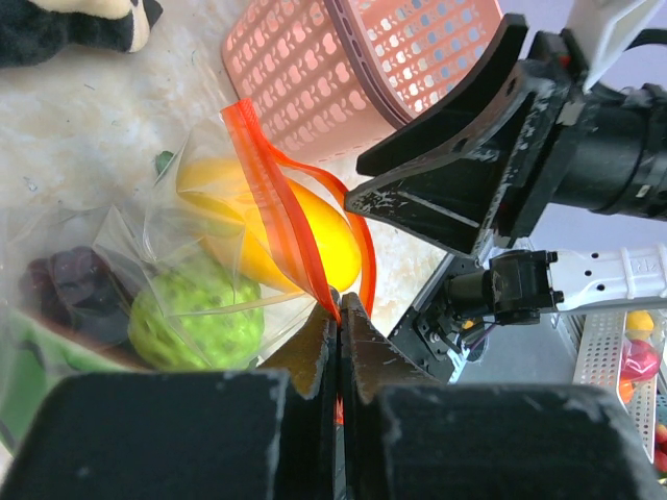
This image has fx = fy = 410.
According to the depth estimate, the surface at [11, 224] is 26 cm from the camera.
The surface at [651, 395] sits 84 cm from the camera.
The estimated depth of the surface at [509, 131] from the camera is 18 cm.
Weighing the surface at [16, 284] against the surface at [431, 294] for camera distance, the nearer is the surface at [16, 284].
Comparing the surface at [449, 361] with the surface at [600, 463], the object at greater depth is the surface at [449, 361].
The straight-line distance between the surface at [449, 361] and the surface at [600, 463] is 55 cm.
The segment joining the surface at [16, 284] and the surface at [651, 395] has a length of 107 cm.
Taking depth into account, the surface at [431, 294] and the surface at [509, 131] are 40 cm apart.
